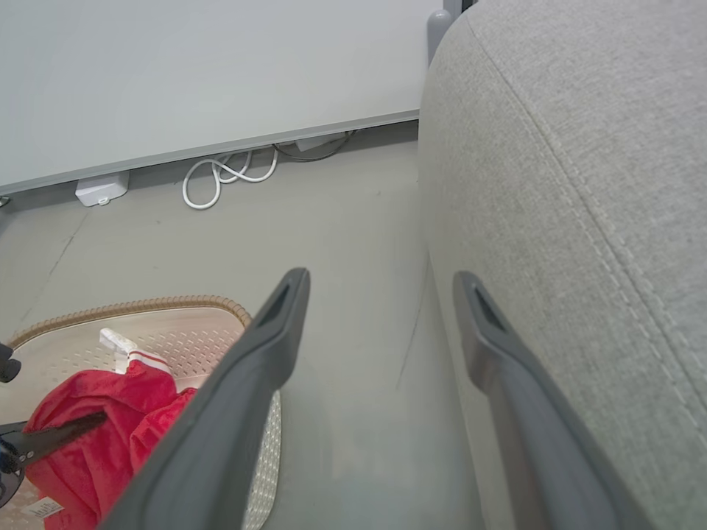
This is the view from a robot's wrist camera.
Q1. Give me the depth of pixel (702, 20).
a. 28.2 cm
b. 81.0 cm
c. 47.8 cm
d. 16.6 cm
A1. d

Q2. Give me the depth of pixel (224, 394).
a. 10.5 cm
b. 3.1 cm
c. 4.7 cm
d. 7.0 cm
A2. d

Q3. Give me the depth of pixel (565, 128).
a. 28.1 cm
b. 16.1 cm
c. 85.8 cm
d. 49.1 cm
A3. b

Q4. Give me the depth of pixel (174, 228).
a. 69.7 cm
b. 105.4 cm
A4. a

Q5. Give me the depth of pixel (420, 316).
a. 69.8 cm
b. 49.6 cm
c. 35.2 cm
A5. b

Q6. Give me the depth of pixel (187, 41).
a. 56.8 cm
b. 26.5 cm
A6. a

